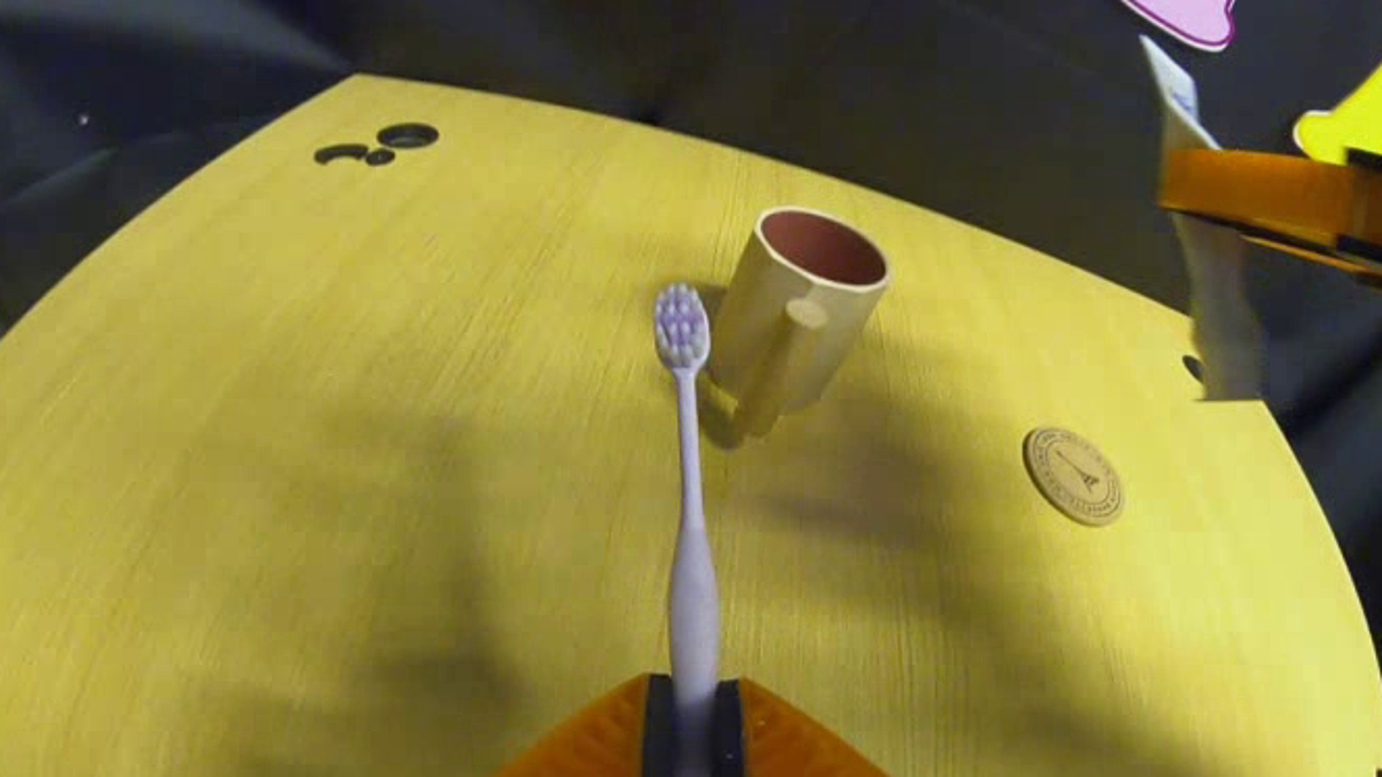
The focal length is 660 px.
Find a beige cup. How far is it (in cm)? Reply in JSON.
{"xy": [811, 281], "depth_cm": 30.6}
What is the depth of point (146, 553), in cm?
19.7
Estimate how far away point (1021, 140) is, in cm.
52.7
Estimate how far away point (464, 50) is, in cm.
51.6
